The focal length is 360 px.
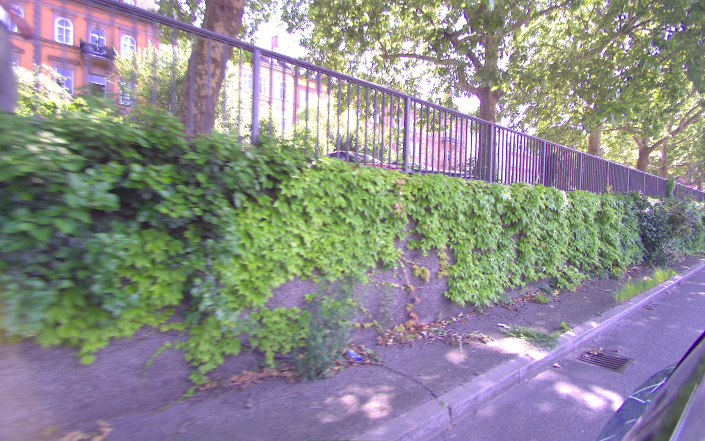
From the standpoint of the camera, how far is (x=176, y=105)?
9.04 feet

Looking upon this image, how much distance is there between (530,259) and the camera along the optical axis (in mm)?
6128

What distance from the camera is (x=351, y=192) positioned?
3617 millimetres

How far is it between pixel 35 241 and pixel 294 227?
5.72 ft

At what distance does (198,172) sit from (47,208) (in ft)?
2.73

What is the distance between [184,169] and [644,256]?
1202 cm

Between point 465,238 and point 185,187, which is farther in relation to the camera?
point 465,238

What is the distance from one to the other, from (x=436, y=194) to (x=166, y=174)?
2.98 meters

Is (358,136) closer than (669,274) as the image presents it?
Yes

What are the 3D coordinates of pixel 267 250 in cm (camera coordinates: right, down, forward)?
(-67, 27, 304)

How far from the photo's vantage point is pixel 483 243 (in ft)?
16.8

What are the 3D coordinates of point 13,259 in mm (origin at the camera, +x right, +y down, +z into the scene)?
(-1675, 209, 1828)

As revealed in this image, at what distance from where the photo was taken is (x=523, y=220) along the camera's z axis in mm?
5822

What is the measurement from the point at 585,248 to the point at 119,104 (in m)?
8.28

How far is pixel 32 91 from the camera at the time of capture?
2329 millimetres

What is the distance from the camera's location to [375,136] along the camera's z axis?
4.10 m

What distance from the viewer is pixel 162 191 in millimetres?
2352

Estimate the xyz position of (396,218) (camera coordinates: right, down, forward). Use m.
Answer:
(0.53, 0.03, 4.02)

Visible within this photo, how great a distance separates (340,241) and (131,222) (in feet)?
5.98

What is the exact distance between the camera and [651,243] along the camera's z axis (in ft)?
34.7

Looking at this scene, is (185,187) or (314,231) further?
(314,231)

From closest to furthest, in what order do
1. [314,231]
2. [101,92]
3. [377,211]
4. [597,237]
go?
[101,92]
[314,231]
[377,211]
[597,237]

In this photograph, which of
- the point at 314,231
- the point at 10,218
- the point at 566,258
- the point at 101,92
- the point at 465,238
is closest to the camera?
the point at 10,218
